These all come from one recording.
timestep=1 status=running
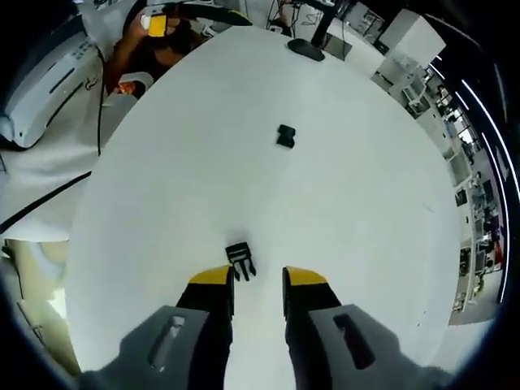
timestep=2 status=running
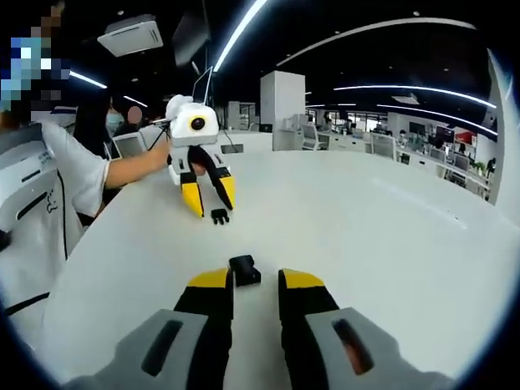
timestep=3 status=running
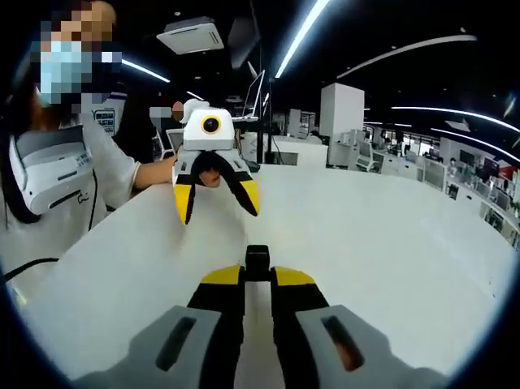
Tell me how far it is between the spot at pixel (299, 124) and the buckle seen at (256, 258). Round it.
576 centimeters
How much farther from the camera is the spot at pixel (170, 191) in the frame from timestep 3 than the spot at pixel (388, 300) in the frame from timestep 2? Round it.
25 centimeters
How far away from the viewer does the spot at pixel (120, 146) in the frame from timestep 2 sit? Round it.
111 centimeters
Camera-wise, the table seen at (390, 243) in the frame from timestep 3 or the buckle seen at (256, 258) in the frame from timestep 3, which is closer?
The buckle
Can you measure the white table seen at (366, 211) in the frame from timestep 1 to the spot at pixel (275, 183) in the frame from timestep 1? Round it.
13 centimeters
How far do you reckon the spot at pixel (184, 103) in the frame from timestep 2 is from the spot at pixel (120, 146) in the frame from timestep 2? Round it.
138 centimeters
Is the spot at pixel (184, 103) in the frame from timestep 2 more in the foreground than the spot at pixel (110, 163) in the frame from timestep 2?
Yes
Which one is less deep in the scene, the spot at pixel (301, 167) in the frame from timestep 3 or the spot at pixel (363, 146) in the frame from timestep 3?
The spot at pixel (301, 167) in the frame from timestep 3
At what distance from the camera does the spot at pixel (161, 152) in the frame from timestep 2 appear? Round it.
35 centimeters
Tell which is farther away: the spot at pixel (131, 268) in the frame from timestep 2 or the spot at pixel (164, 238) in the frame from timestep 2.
The spot at pixel (164, 238) in the frame from timestep 2
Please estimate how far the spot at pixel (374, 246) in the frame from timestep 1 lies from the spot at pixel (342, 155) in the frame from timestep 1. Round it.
13 centimeters
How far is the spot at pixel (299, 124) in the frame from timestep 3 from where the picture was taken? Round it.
522 centimeters
